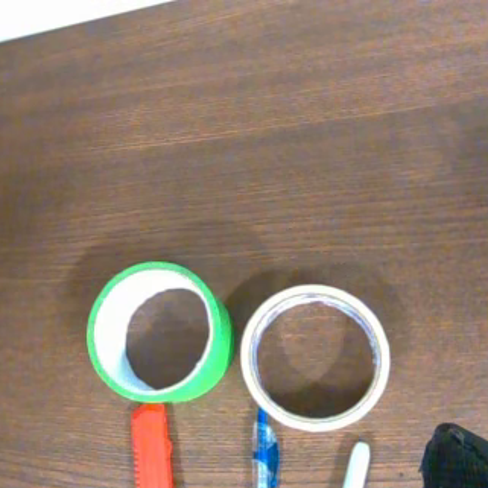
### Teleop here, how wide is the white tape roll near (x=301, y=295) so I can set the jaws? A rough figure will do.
90 mm

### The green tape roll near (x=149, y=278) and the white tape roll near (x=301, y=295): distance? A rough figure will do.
104 mm

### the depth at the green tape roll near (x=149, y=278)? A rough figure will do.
345 mm

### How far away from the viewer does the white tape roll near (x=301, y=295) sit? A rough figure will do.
327 mm

